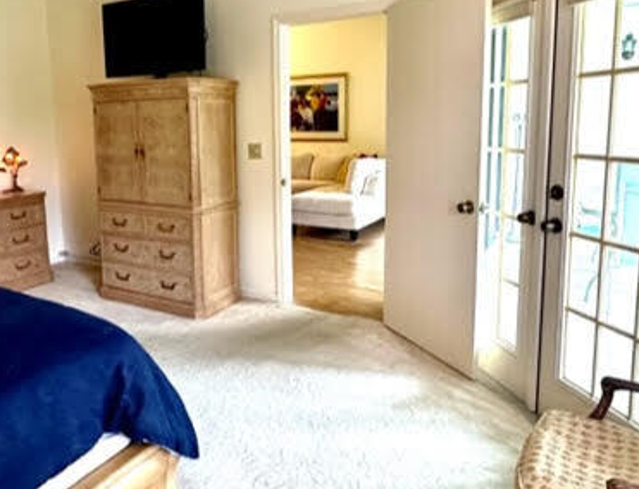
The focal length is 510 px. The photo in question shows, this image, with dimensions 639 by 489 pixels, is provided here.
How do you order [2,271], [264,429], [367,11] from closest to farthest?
[264,429]
[367,11]
[2,271]

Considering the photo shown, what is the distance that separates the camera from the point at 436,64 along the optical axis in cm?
267

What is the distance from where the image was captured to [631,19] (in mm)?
1860

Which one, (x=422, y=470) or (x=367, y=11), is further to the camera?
(x=367, y=11)

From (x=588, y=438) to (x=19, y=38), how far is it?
482cm

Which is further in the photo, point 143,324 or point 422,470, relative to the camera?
point 143,324

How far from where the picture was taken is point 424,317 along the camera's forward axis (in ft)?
10.2

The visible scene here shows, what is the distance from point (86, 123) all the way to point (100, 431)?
360cm

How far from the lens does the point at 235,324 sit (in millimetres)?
3500

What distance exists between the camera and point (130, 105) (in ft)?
11.3

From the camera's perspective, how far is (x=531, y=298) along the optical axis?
8.24ft

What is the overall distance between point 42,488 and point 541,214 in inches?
84.4

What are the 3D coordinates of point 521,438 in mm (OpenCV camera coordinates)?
(856, 811, 2362)

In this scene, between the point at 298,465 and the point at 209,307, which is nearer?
the point at 298,465

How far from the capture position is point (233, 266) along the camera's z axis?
3.88m

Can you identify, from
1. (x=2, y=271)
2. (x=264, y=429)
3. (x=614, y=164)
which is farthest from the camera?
(x=2, y=271)

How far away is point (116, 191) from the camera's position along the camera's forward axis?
12.1 ft

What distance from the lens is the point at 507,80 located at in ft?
8.30

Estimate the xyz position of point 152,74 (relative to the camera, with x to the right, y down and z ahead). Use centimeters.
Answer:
(-124, -126, 360)

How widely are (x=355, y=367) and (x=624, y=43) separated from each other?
2.00 metres

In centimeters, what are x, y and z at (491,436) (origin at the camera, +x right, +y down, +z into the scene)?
(73, 81, 237)

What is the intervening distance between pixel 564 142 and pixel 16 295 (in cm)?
229

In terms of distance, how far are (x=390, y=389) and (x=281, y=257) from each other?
1397mm
